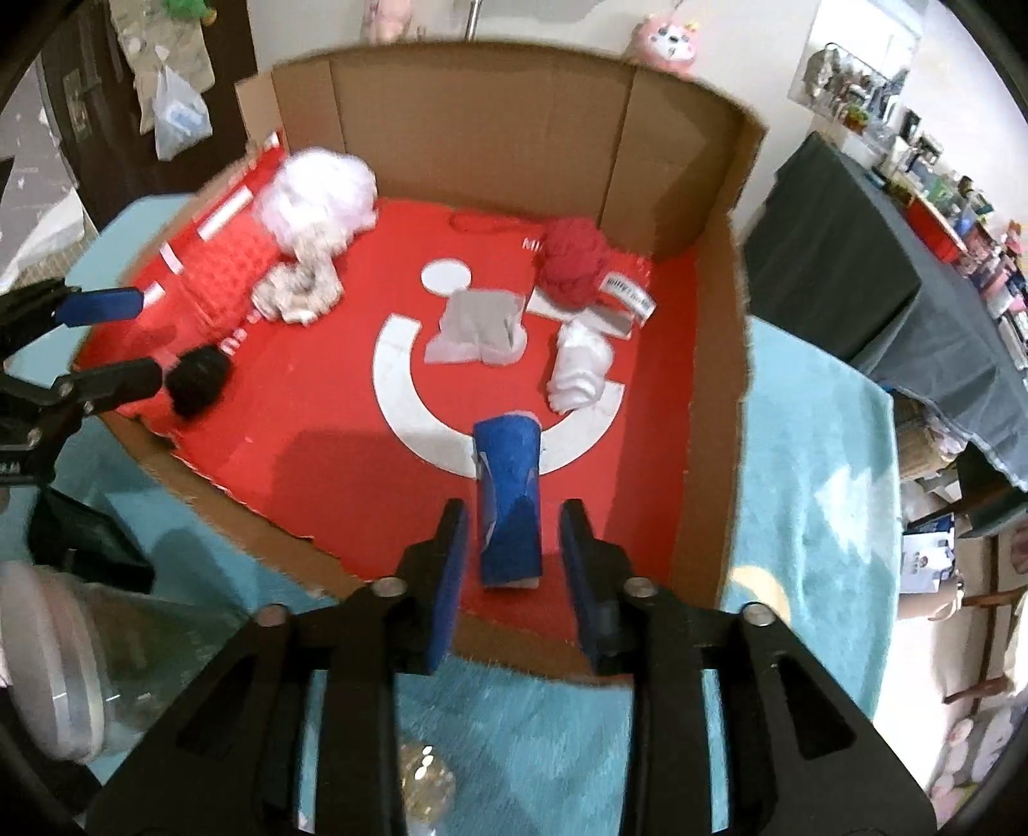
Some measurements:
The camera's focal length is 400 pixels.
**Question:** How much jaw opening does the blue roll located at [510, 498] require? (Unit: centimetres)
**Answer:** About 2.5 cm.

**Question:** The blue roll located at [510, 498] length? (Unit: centimetres)
**Answer:** Best guess, 7.5 cm.

